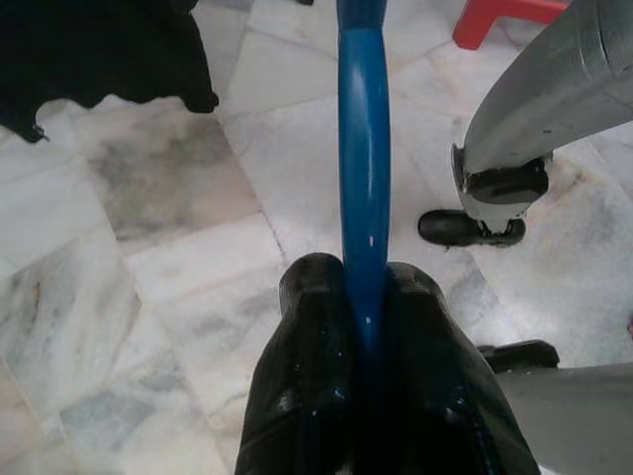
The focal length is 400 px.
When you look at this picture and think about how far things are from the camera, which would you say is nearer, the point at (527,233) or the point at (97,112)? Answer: point at (527,233)
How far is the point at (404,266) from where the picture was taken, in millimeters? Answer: 88
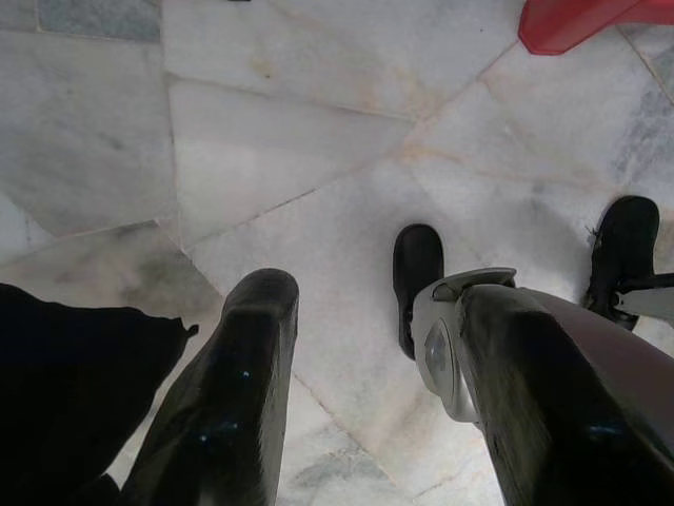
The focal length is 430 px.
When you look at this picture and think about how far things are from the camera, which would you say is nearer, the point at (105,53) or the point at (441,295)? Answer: point at (441,295)
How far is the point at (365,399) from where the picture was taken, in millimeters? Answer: 664
